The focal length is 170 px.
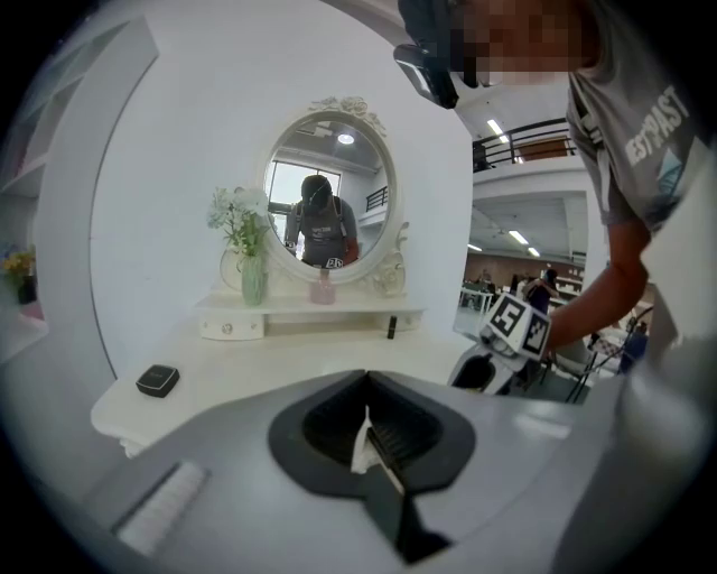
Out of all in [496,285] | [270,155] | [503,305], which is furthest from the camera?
[496,285]

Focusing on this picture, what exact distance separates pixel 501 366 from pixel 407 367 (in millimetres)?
258

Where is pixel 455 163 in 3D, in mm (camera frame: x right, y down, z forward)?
(528, -718, 768)

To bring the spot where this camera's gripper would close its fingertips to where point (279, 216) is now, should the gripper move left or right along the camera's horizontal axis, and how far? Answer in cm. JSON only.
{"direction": "left", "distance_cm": 25.8}

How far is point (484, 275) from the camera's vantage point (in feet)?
15.33

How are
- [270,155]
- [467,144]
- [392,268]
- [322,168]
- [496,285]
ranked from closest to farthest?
1. [270,155]
2. [322,168]
3. [392,268]
4. [467,144]
5. [496,285]

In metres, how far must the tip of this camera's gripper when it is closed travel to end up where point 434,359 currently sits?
0.46

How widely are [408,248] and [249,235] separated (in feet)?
1.93

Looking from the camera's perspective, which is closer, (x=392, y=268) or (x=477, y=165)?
(x=392, y=268)

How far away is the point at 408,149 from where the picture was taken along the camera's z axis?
602 millimetres

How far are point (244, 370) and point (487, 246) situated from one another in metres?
5.82

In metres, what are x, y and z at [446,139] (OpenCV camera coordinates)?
(0.463, -0.829, 0.704)

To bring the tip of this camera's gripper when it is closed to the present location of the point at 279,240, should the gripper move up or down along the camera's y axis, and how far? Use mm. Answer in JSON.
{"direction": "up", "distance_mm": 198}

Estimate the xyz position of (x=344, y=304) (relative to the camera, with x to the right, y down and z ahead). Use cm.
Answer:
(-6.5, 5.7, 58.9)

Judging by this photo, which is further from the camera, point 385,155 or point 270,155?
point 385,155

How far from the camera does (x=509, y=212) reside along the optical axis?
2619mm

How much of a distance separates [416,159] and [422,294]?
0.63 m

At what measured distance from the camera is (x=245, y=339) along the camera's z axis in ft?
1.34

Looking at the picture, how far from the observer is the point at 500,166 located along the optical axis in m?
2.03

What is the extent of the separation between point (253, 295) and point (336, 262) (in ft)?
0.94

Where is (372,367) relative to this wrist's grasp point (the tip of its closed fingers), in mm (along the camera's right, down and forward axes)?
(16, 147, 297)

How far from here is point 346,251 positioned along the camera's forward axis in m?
0.59

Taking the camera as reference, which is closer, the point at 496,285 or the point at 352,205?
the point at 352,205

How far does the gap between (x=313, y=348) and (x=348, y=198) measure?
504 mm

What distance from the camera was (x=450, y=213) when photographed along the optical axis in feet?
2.66

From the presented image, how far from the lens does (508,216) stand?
281.2cm

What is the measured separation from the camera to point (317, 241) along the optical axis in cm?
53.9
